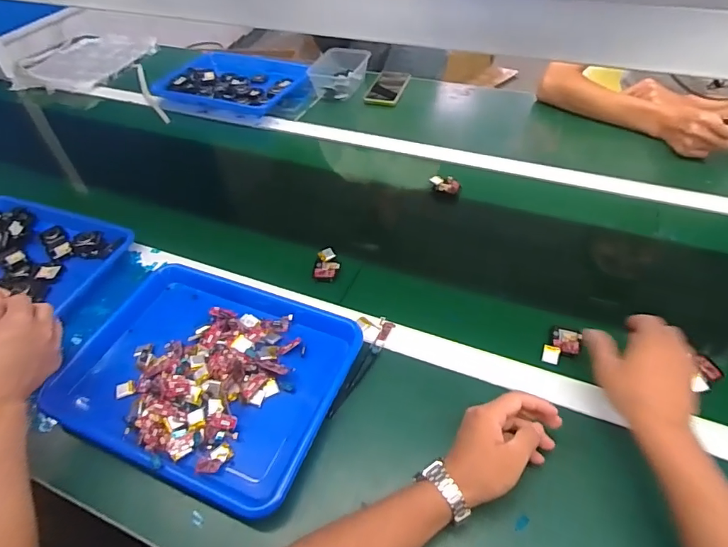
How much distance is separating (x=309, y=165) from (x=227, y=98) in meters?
0.70

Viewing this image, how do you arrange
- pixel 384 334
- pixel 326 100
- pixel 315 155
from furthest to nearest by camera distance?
1. pixel 315 155
2. pixel 326 100
3. pixel 384 334

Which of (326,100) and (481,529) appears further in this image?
(326,100)

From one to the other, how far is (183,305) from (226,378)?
0.599 ft

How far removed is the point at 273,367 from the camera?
1.773ft

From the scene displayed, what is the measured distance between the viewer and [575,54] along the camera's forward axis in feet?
1.05

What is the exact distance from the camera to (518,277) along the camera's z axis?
4.237 ft

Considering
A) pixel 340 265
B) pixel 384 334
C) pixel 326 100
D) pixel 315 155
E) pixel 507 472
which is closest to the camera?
pixel 507 472

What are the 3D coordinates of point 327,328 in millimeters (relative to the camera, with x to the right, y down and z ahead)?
(-47, 71, 590)

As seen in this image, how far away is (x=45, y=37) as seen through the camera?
1.72m

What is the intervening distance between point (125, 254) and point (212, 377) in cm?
29.1

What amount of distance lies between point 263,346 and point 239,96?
0.68 metres

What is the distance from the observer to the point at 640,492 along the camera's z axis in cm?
43.6

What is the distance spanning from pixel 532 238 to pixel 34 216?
1134 mm

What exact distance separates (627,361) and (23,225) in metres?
0.90

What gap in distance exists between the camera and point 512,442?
43.3 centimetres

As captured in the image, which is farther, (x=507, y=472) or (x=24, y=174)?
(x=24, y=174)

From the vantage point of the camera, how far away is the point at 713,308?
1.03 metres

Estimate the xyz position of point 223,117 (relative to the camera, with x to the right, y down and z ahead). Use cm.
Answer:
(-31.6, -35.1, 101.9)

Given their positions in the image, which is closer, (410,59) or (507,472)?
(507,472)

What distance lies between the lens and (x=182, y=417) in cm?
50.6

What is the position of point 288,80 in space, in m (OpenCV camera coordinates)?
(-0.173, -0.441, 1.037)

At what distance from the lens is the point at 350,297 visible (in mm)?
647
